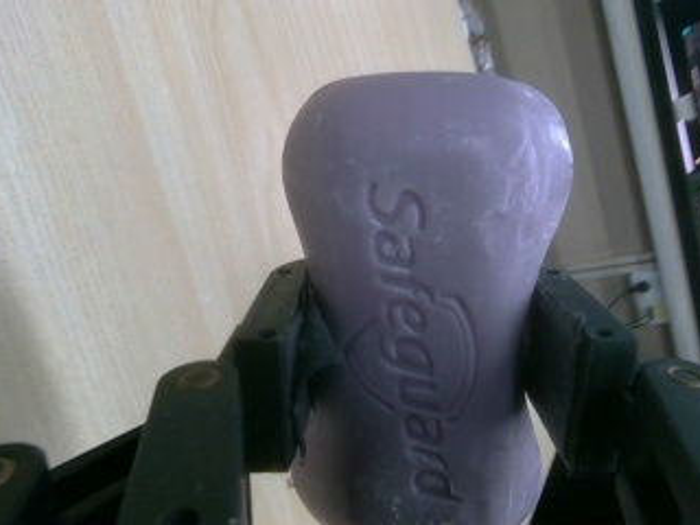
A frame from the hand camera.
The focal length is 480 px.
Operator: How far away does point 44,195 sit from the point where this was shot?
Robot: 16.0 centimeters
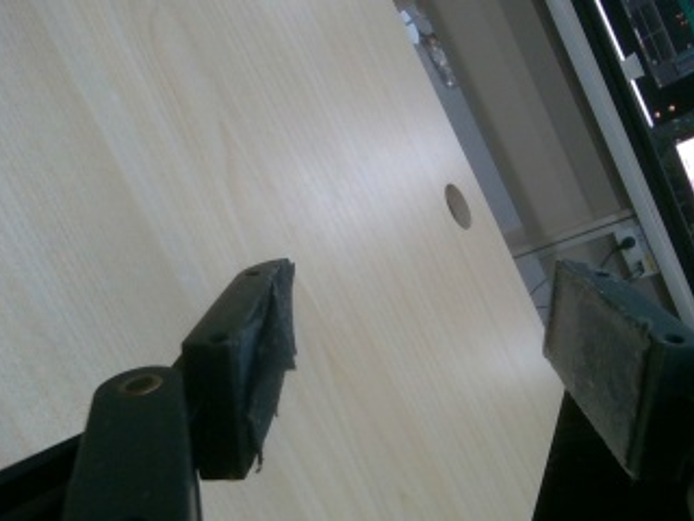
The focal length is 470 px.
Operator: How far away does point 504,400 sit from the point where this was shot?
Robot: 42.2 centimeters
